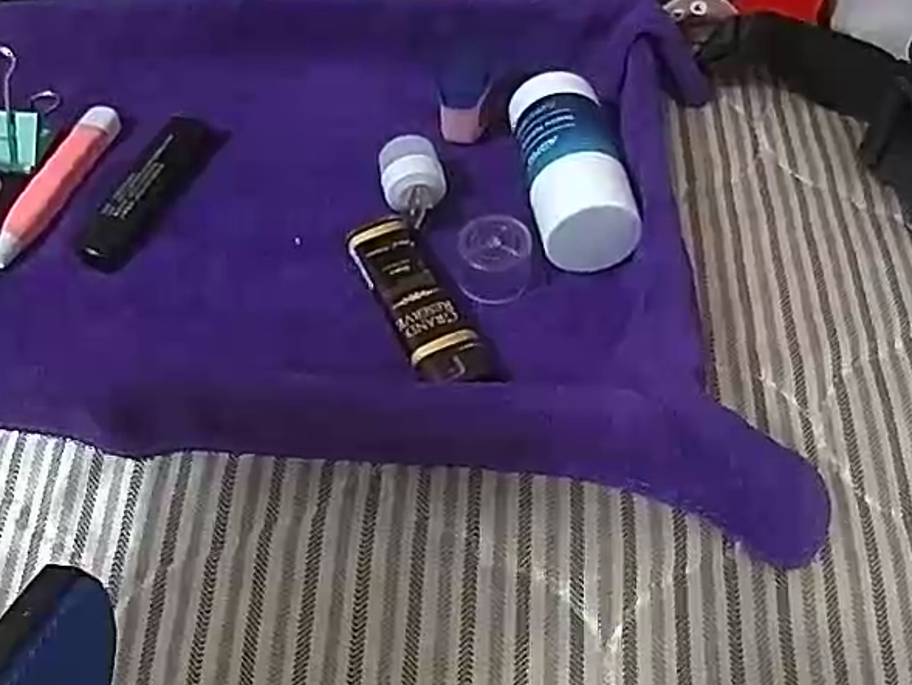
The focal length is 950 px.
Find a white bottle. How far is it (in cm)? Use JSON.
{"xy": [582, 205], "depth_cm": 32.1}
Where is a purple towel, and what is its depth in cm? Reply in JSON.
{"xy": [239, 337], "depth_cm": 32.3}
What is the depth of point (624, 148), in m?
0.358
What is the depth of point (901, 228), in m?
0.378
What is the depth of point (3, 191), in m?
0.361
